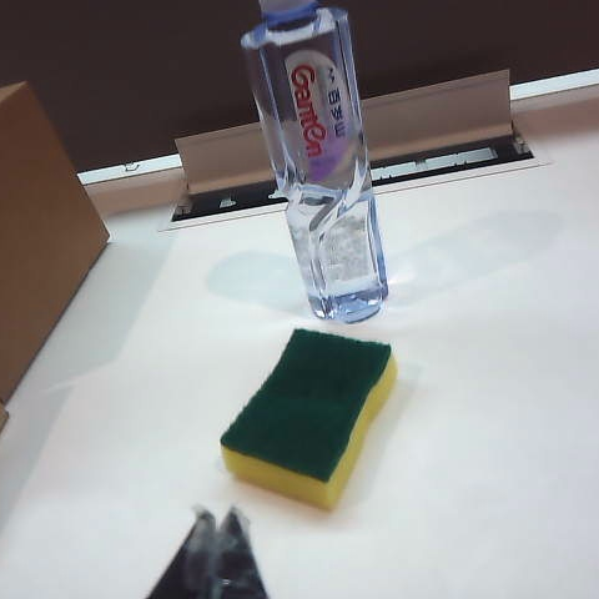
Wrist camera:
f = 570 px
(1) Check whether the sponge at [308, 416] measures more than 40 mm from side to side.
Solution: yes
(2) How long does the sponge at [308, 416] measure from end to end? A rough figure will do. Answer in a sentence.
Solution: I'd say 106 mm.
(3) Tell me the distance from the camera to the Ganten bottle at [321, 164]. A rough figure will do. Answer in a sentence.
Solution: The Ganten bottle at [321, 164] sits about 341 mm away.
